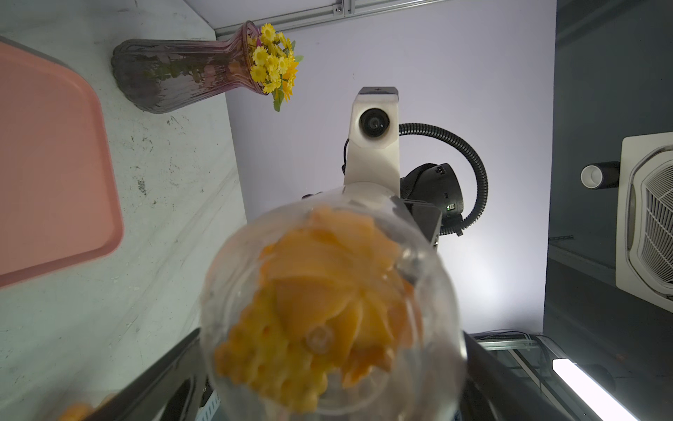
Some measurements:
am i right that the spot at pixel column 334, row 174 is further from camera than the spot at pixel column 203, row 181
yes
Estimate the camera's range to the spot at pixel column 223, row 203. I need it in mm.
630 mm
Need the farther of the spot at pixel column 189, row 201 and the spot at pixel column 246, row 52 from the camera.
the spot at pixel column 189, row 201
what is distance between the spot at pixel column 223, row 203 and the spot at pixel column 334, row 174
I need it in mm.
341 mm
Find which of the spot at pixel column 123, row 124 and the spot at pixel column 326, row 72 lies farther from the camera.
the spot at pixel column 326, row 72
